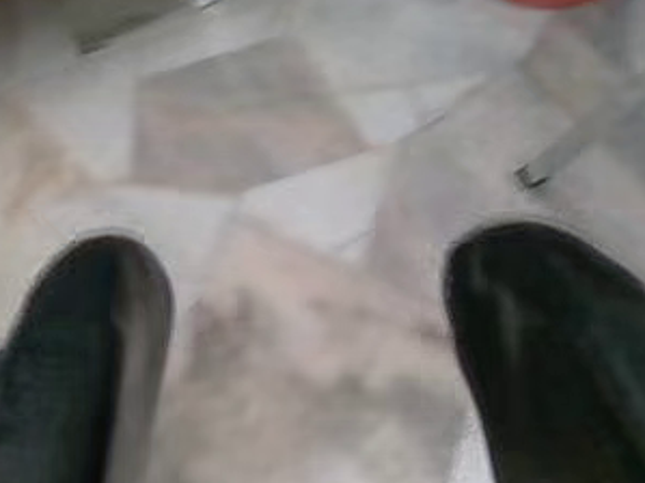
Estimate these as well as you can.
* **depth reading for the surface at x=257, y=46 (inches):** 45.4
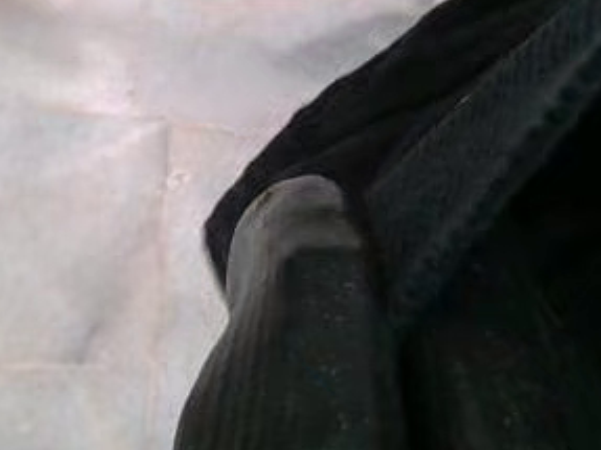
* **depth reading for the surface at x=95, y=3 (inches):** 33.5
